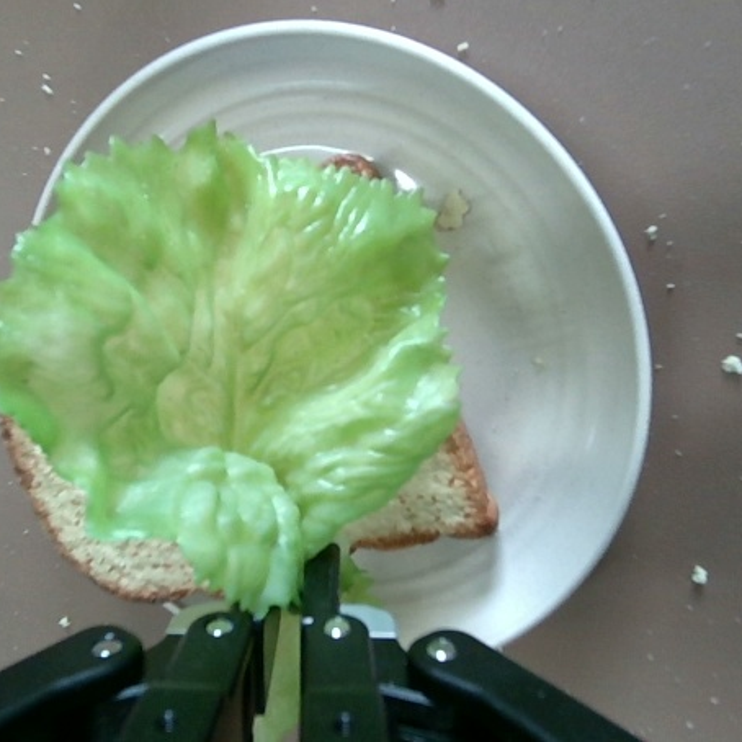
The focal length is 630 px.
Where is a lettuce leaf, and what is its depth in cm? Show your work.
Location: (221, 389)
Edges: (13, 248), (434, 452)
Apparent size = sqrt((434 - 13)^2 + (452 - 248)^2) = 468 px
True size: about 10.4 cm
Depth = focal length * true size / apparent size = 630 * 10.4 / 468 = 14.0 cm
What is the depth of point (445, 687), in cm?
10.2
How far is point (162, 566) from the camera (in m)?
0.205
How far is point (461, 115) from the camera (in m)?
0.160
